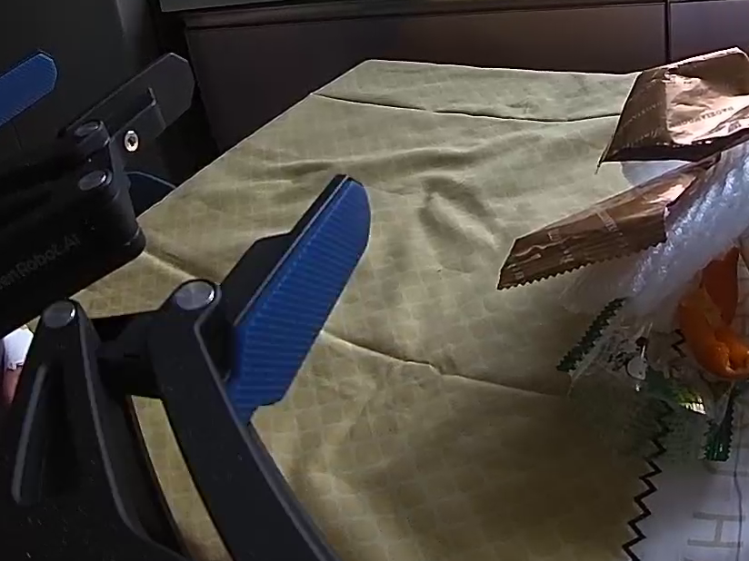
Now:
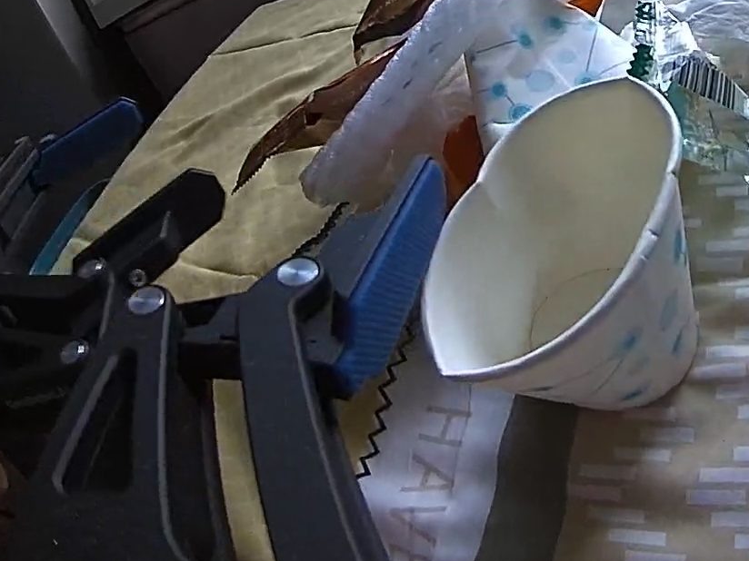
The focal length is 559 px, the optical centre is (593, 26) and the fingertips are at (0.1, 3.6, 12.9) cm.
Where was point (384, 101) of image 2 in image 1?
[717, 225]
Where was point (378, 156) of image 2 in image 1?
[691, 275]
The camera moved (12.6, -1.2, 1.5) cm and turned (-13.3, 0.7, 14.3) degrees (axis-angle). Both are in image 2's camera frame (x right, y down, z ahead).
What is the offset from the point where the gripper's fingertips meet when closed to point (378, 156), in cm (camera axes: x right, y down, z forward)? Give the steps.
Match in image 1: (691, 275)
Lens distortion: too large to triangulate
Depth by eye ≈ 18.7 cm
Right of the camera ≈ -7.8 cm
Down from the camera ≈ 4.7 cm
From the fingertips = (right, down, depth) - fingertips = (-7.8, 4.7, 18.7) - (0.1, 3.6, 12.9) = (-7.9, 1.1, 5.8) cm
If I closed now, would that point be between the fingertips? no
